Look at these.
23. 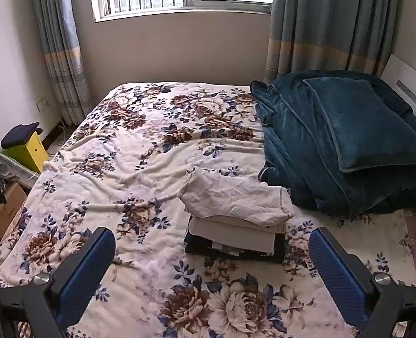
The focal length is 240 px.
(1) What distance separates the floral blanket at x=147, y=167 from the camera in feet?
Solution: 3.1 feet.
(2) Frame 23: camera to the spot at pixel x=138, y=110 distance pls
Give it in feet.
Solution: 4.3 feet.
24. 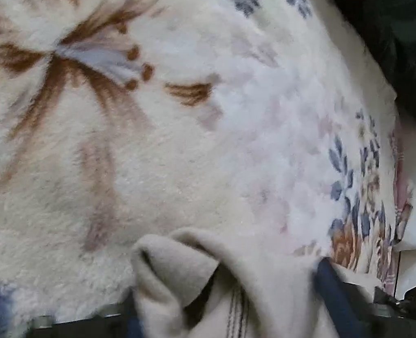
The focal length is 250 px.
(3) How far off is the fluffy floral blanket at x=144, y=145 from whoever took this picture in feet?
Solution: 0.3 feet.
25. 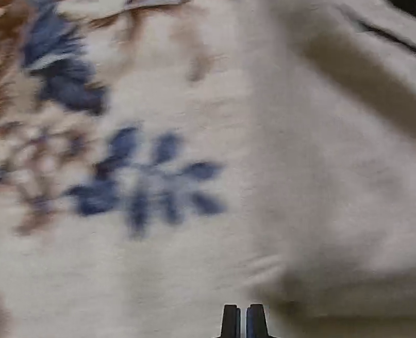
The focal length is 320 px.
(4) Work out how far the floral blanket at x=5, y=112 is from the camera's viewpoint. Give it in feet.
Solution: 0.5 feet.
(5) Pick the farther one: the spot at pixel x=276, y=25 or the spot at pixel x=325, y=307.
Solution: The spot at pixel x=276, y=25.
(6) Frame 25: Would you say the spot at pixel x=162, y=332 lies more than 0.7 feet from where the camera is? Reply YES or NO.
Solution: NO.
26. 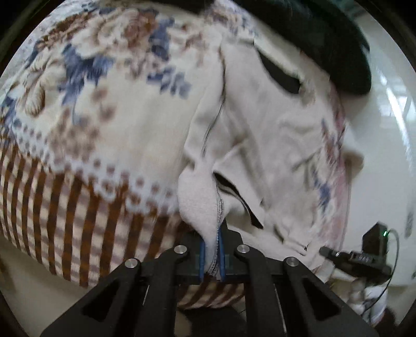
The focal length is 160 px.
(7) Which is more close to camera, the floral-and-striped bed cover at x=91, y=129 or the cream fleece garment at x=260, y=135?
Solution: The floral-and-striped bed cover.
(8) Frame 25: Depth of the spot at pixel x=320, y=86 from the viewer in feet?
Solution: 0.5 feet.
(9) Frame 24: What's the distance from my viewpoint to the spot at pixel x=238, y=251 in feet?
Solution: 0.3 feet.
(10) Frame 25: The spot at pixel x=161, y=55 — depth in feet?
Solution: 0.6 feet.
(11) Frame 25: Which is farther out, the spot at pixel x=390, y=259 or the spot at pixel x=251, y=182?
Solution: The spot at pixel x=251, y=182.
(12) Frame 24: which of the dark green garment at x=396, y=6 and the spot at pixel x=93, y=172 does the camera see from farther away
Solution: The dark green garment at x=396, y=6.
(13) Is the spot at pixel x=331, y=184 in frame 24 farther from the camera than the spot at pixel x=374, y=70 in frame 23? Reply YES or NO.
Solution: NO.
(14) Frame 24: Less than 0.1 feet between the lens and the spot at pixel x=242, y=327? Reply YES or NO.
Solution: NO.
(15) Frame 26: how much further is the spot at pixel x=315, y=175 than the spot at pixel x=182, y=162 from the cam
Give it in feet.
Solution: 0.4 feet.
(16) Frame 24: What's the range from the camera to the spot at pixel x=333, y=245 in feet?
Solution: 0.6 feet.
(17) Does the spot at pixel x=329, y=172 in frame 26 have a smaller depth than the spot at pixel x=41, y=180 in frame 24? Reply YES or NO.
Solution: NO.
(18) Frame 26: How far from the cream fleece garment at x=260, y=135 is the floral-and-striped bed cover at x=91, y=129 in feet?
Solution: 0.8 feet.
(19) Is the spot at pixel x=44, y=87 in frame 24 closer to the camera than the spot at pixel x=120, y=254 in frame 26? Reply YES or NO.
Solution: YES.
